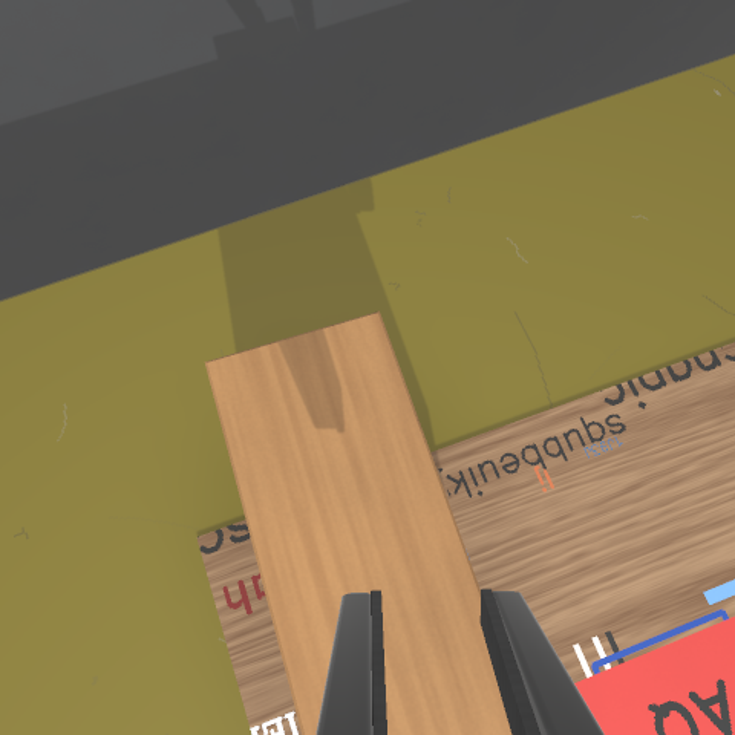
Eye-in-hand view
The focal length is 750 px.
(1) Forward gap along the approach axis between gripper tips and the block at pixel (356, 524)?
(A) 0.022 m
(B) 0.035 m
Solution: (B) 0.035 m
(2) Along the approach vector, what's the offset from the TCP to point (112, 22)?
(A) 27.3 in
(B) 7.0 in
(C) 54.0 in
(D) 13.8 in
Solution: (D) 13.8 in
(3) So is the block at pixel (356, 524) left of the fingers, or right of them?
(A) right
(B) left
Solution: (B) left
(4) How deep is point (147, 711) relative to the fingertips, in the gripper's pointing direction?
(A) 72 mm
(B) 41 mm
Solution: (A) 72 mm
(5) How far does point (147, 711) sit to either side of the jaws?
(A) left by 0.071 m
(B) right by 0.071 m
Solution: (A) left by 0.071 m
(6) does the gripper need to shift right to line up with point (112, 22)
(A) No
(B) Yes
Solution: (A) No
